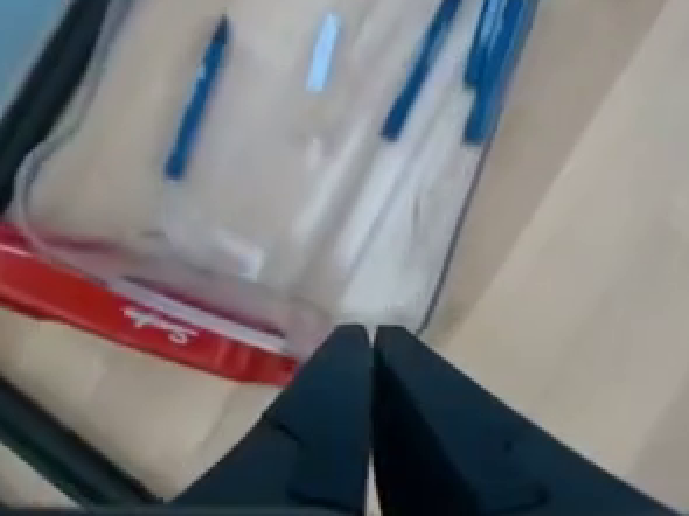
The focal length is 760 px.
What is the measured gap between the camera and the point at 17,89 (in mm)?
390

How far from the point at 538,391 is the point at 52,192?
270 mm

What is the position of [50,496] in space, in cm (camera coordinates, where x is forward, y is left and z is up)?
(38.1, 15.0, -12.2)

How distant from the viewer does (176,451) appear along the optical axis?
0.38 m

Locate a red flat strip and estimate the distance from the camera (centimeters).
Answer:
(129, 311), 33.5 centimeters

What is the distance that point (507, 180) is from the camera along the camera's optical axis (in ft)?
1.19

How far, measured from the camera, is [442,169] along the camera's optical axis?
0.37 m

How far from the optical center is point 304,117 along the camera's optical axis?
381mm

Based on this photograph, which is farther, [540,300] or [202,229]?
[202,229]

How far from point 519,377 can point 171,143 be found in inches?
8.24

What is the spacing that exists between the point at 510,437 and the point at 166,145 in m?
0.35

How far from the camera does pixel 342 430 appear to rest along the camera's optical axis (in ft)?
0.24

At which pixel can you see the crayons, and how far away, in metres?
[428, 52], 0.372 metres

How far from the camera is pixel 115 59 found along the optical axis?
0.40 meters

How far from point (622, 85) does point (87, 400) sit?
307 millimetres

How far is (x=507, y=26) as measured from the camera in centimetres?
36.4

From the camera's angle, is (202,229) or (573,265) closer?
(573,265)

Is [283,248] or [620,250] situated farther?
[283,248]

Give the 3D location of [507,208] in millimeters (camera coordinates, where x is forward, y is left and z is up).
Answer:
(361, -77, 23)
